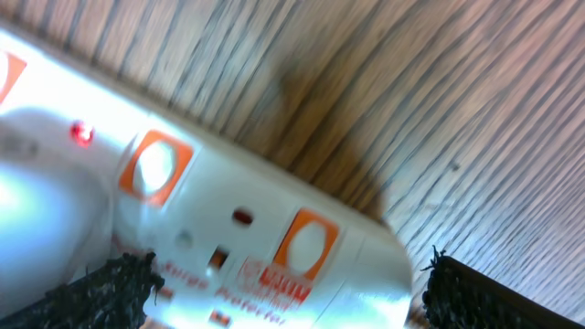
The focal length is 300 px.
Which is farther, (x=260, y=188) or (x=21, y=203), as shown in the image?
(x=260, y=188)

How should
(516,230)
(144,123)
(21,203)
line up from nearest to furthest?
(21,203) → (144,123) → (516,230)

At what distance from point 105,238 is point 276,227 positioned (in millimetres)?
52

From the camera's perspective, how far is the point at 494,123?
110 millimetres

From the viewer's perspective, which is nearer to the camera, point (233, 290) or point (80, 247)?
point (80, 247)

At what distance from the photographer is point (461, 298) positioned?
0.262ft

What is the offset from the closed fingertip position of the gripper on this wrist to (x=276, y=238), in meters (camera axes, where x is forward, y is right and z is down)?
(0.004, -0.004, -0.010)

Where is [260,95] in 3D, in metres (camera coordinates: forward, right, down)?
(0.108, -0.011, -0.025)

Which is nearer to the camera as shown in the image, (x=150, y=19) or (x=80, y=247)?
(x=80, y=247)

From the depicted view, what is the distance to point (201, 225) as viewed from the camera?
3.82 inches

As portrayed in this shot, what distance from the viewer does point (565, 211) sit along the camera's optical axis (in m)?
0.119

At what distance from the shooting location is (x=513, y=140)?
11.2 centimetres

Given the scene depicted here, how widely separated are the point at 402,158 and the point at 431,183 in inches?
0.64

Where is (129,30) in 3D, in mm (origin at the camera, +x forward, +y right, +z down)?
(103, -56, -47)

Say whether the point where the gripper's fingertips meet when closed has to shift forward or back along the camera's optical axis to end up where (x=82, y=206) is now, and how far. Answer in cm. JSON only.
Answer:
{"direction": "back", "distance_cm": 2.3}

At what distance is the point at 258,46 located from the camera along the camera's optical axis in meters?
0.104

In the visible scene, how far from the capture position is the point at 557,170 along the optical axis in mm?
114

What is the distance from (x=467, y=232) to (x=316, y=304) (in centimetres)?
7.1

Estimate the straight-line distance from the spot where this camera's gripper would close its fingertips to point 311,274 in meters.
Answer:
0.010

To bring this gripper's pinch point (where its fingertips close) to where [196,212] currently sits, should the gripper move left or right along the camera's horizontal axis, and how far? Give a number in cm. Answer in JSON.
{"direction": "left", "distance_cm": 3.0}

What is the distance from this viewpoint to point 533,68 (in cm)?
10.5

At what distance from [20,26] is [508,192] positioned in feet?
0.631

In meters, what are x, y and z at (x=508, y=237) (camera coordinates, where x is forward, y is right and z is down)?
(0.123, 0.092, 0.031)

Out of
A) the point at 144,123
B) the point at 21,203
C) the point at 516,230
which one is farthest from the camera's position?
the point at 516,230

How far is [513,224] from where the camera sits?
12.1 cm
